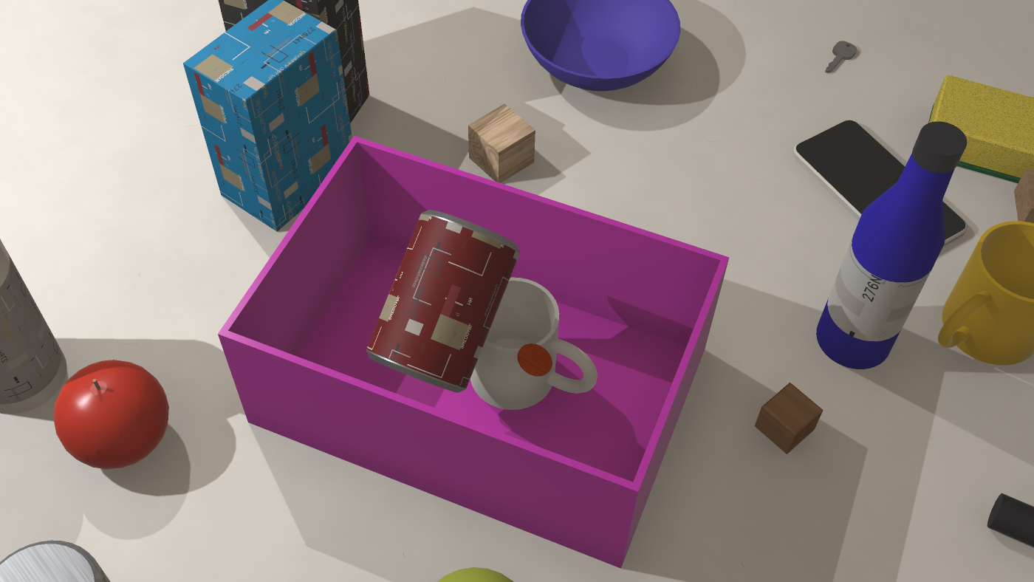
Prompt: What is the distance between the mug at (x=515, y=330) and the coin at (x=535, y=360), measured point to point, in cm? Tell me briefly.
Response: The Euclidean distance from the mug at (x=515, y=330) to the coin at (x=535, y=360) measures 10.0 cm.

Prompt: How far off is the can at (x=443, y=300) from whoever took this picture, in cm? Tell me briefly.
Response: Measured from the camera, the can at (x=443, y=300) is 76.8 cm away.

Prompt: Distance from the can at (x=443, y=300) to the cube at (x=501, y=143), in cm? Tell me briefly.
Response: Straight-line distance, the cube at (x=501, y=143) to the can at (x=443, y=300): 26.7 cm.

